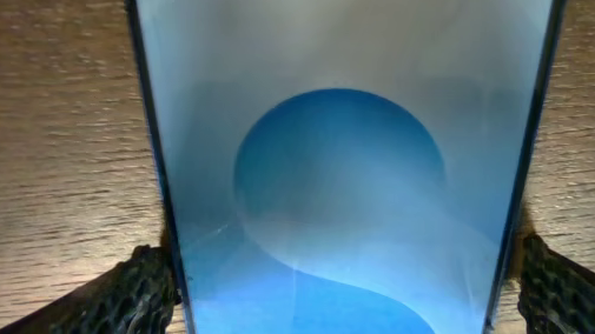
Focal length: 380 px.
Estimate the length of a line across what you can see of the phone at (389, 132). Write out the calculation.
Physical span ~ 8.3 cm
Opposite edges: (150, 132), (535, 132)
Span in pixels = 535 - 150 = 385 px
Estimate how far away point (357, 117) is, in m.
0.079
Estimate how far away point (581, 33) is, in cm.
7.8
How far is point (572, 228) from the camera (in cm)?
9.5
